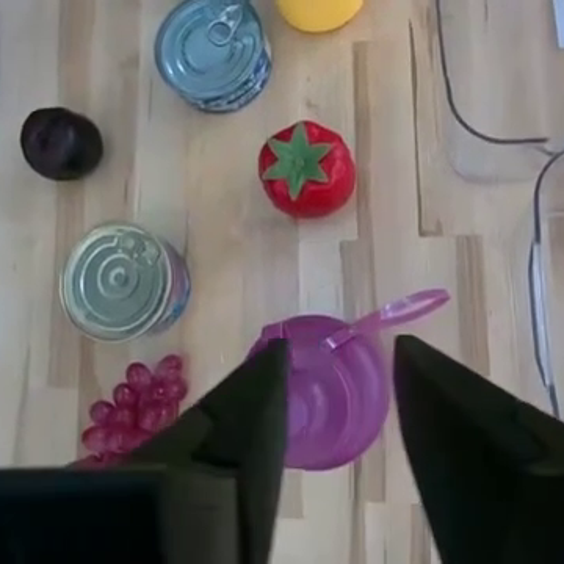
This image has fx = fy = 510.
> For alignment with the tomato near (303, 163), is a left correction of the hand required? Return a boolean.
true
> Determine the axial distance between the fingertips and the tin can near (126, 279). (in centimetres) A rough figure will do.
about 24 centimetres
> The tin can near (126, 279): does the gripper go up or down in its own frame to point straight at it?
down
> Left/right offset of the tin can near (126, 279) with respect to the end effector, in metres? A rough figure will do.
0.14 metres left
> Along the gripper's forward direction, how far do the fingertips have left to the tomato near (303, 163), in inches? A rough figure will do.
about 9 inches
